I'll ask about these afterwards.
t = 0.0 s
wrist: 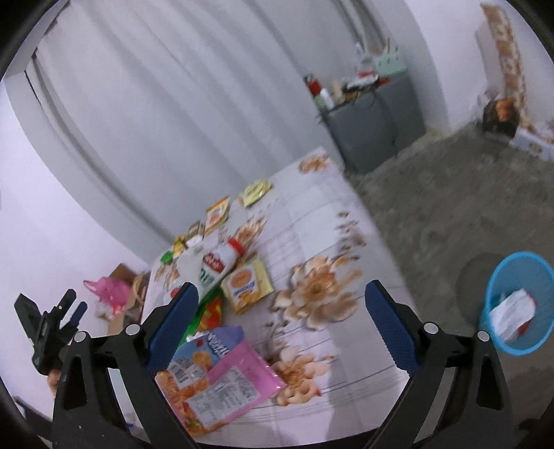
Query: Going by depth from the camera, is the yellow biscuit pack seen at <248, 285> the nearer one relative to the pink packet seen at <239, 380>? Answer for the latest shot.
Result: nope
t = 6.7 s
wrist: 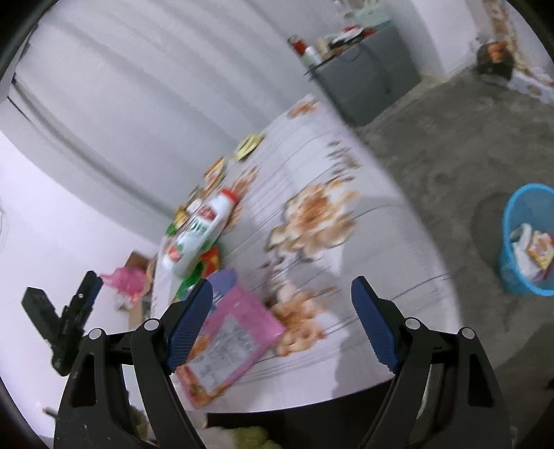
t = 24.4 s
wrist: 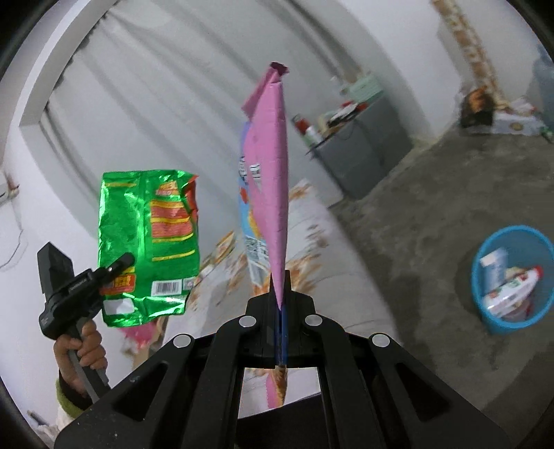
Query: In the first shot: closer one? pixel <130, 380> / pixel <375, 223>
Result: pixel <130, 380>
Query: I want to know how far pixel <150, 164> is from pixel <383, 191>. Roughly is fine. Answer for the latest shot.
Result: 140cm
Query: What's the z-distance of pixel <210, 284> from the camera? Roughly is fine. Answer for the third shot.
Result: 59cm
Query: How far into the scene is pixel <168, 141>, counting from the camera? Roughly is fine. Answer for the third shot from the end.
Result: 99cm
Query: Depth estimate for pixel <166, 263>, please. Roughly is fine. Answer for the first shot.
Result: 63cm
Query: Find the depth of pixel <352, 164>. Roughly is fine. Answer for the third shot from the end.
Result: 108cm
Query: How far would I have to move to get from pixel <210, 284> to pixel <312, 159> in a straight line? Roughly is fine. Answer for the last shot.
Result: 91cm
